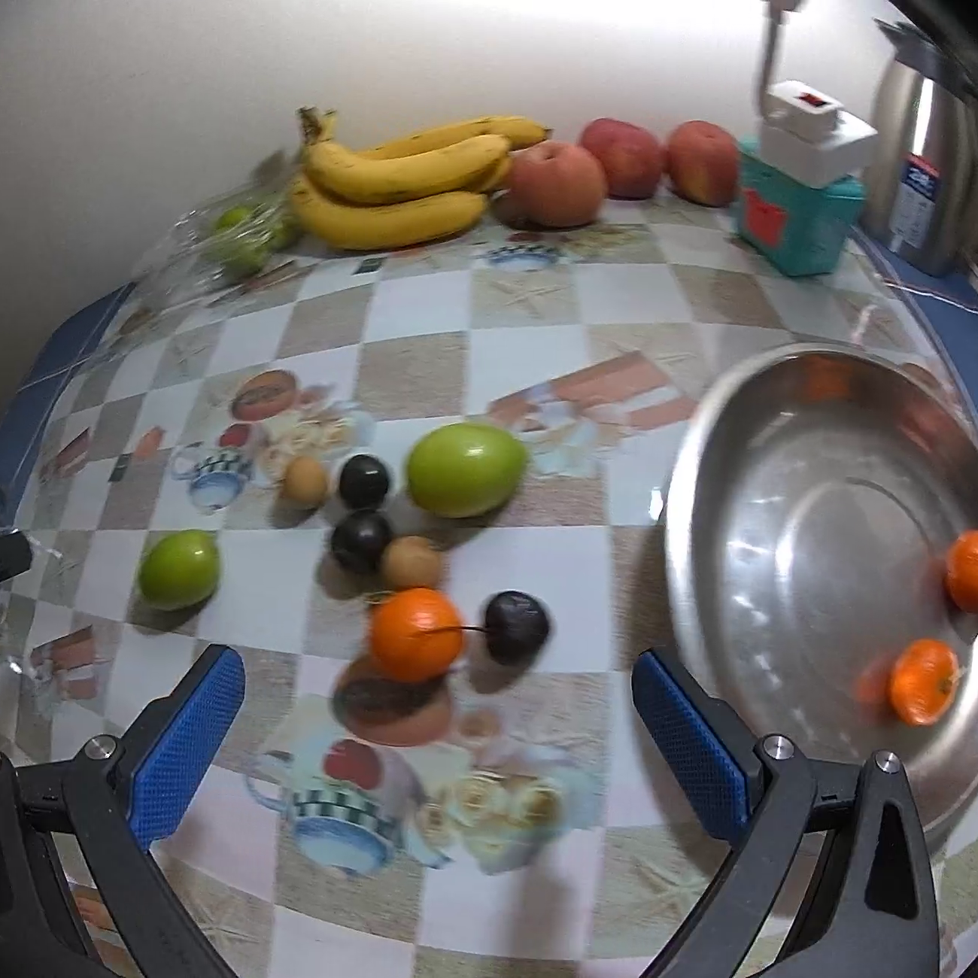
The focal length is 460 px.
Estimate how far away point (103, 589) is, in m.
0.246
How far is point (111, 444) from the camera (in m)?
0.308
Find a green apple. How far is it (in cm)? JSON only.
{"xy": [177, 568], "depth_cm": 19.7}
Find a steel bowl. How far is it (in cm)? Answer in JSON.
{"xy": [768, 421], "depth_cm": 17.4}
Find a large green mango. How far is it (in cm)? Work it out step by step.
Position in the image: (466, 469)
Edges: (413, 445), (514, 495)
Span in the image = √((514 − 413)² + (495 − 445)²) = 113 px
True span ≈ 4.6 cm
Depth = focal length × true span / span in the image = 460 × 4.6 / 113 = 18.7 cm
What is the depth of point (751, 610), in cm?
15.4
